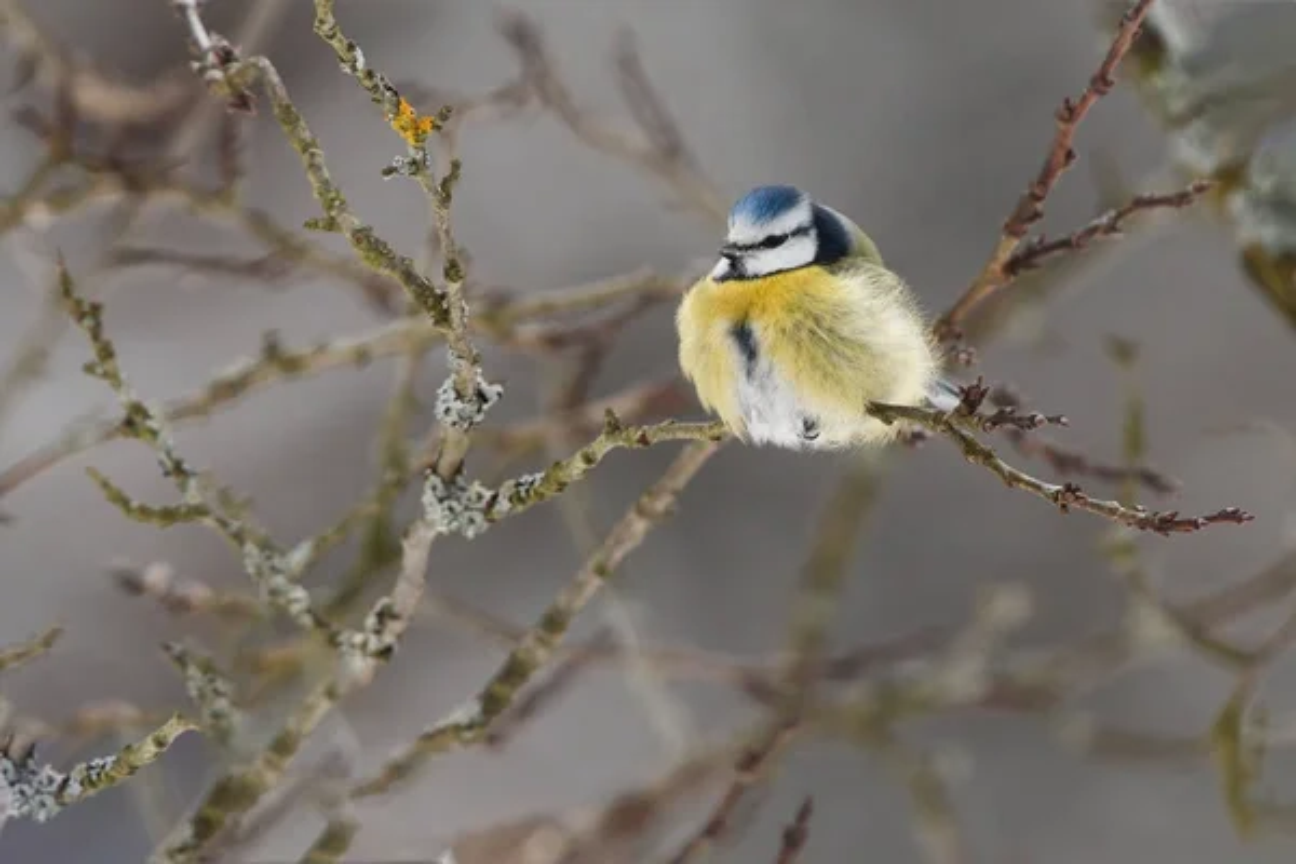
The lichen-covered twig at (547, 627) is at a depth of 52.7 cm.
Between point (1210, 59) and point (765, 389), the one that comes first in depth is point (765, 389).
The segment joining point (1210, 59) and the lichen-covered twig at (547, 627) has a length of 29.3 cm.
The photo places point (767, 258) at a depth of 55.0 cm.
